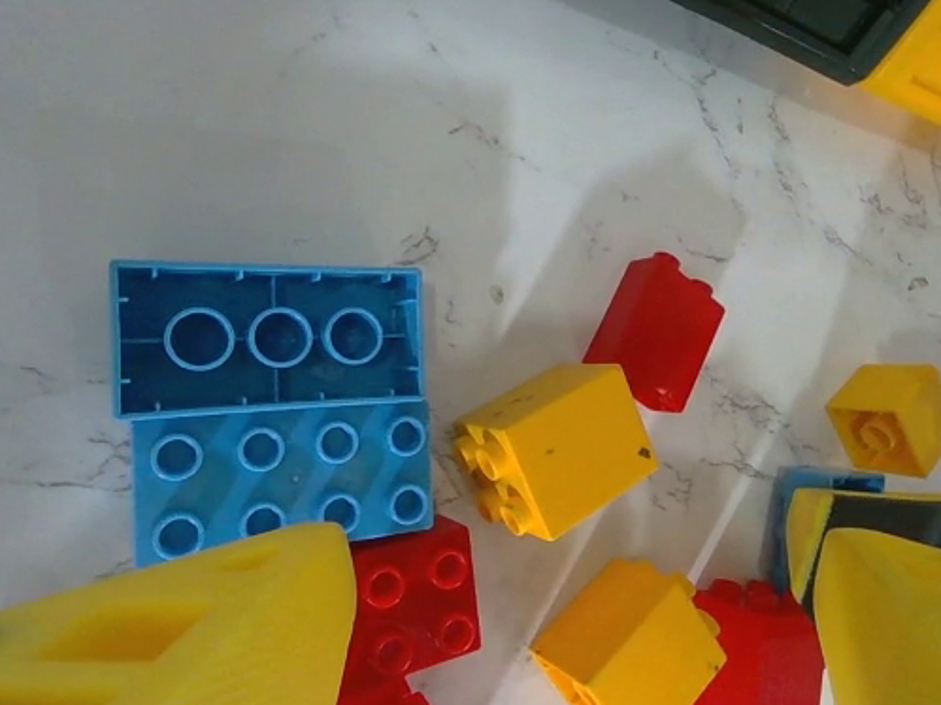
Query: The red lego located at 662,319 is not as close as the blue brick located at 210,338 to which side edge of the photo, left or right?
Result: left
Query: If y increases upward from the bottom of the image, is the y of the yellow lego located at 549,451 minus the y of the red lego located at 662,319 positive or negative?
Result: negative
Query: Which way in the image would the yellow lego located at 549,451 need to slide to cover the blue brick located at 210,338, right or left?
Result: left
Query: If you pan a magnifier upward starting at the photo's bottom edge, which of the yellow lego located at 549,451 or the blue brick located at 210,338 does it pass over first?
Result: the yellow lego
